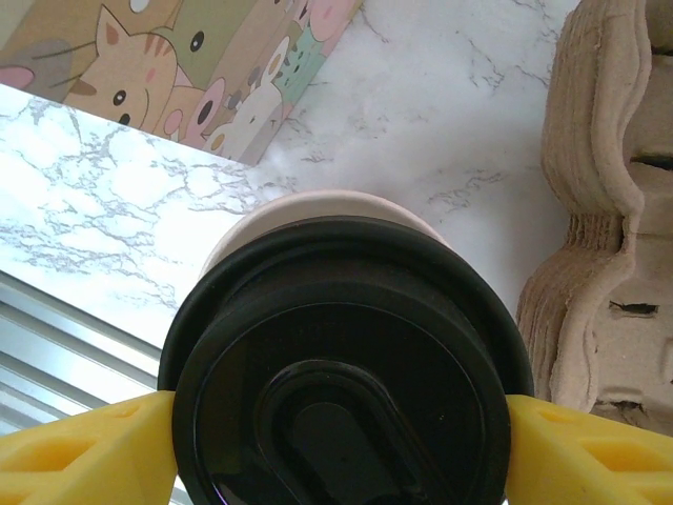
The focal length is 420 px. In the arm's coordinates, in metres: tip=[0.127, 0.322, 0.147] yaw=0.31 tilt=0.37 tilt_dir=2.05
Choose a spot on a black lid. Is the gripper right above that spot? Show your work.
Black lid: pixel (342, 357)
Where the gripper would land: (338, 413)
Gap right in the image: about 0.001 m
Gap up in the image: about 0.016 m
Image right, in the arm's axes = (cos(yaw), sin(yaw)) = (cos(0.31), sin(0.31)) = (0.952, 0.305)
Image up, in the arm's axes = (-sin(yaw), cos(yaw)) = (-0.305, 0.952)
Move = gap right * image right + gap up * image up = 0.001 * (0.952, 0.305) + 0.016 * (-0.305, 0.952) = (-0.004, 0.016) m
Goal = tip + move = (0.127, 0.322) + (-0.004, 0.016) = (0.123, 0.338) m
Distance to move = sqrt((-0.004)^2 + 0.016^2) = 0.016 m
Lined up (within 0.02 m)? 0.016 < 0.02, so yes
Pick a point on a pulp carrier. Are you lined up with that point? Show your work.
Pulp carrier: pixel (605, 210)
Where the gripper would land: (338, 413)
Gap right in the image: about 0.094 m
Gap up in the image: about 0.047 m
Image right, in the arm's axes = (cos(yaw), sin(yaw)) = (cos(0.31), sin(0.31)) = (0.952, 0.305)
Image up, in the arm's axes = (-sin(yaw), cos(yaw)) = (-0.305, 0.952)
Move = gap right * image right + gap up * image up = 0.094 * (0.952, 0.305) + 0.047 * (-0.305, 0.952) = (0.075, 0.073) m
Goal = tip + move = (0.127, 0.322) + (0.075, 0.073) = (0.202, 0.395) m
Distance to move = sqrt(0.075^2 + 0.073^2) = 0.105 m
Lined up (within 0.02 m)? 0.105 >= 0.02, so no
